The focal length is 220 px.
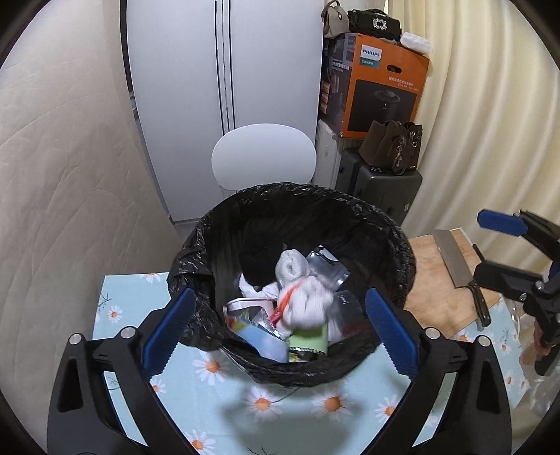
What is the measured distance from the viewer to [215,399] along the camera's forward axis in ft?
0.783

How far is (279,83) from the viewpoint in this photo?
92.4cm

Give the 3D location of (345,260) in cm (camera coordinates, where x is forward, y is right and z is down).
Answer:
(34.0, 10.7, 5.4)

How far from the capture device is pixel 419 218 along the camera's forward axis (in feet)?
3.374

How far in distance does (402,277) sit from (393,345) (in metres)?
0.146

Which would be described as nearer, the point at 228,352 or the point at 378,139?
the point at 228,352

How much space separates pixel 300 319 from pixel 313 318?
0.013 metres

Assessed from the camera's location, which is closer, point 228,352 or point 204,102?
point 228,352

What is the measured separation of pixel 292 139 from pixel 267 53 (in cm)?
51.8

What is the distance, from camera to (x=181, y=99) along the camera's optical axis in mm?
873

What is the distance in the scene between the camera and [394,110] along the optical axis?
32.82 inches

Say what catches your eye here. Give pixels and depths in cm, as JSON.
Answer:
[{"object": "knife", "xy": [459, 263], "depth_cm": 38.5}, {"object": "bench", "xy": [133, 298], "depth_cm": 34.5}]

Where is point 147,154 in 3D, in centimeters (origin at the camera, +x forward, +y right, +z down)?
(103.9, -77.3, -42.8)

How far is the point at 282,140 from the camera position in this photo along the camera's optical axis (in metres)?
0.782

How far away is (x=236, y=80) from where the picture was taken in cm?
87.1

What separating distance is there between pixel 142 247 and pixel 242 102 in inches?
32.92

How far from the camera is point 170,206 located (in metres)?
1.338

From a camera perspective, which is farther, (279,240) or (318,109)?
(318,109)
